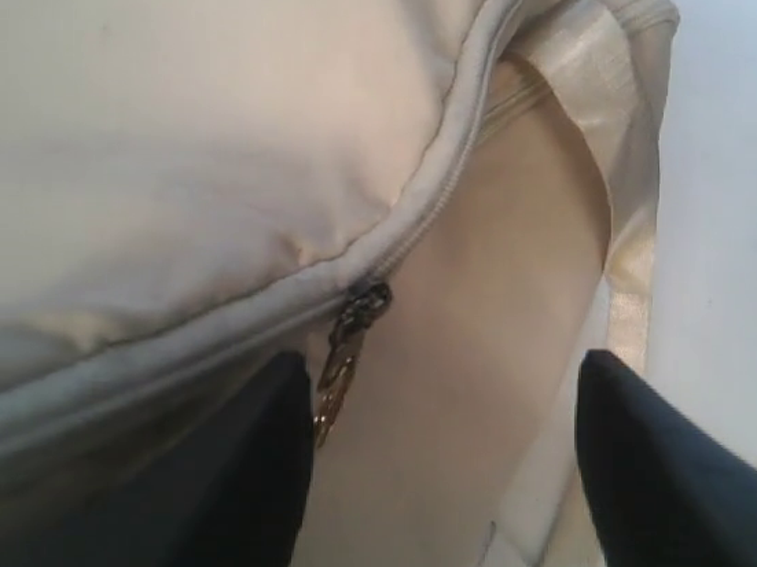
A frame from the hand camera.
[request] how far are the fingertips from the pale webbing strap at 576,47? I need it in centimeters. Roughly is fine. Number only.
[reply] 15
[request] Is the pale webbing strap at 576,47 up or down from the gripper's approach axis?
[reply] up
